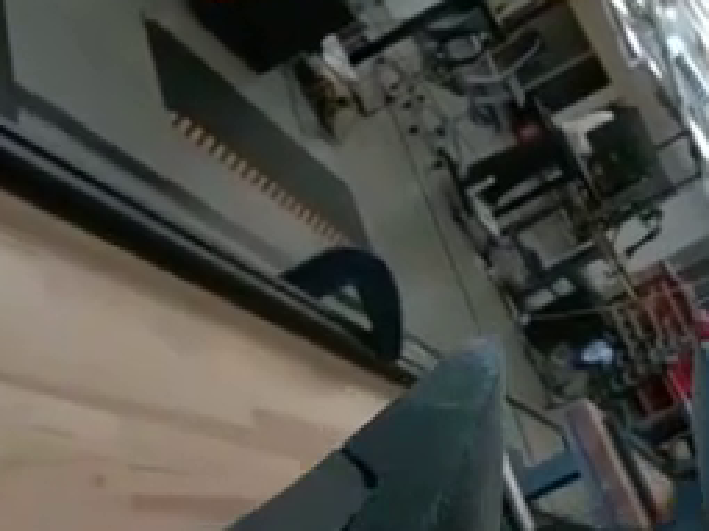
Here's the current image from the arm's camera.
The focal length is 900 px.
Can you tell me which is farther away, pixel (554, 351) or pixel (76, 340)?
pixel (554, 351)
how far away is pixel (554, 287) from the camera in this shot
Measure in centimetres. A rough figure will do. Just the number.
448
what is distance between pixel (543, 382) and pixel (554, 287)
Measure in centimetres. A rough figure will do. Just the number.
48
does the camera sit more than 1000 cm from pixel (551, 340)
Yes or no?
no
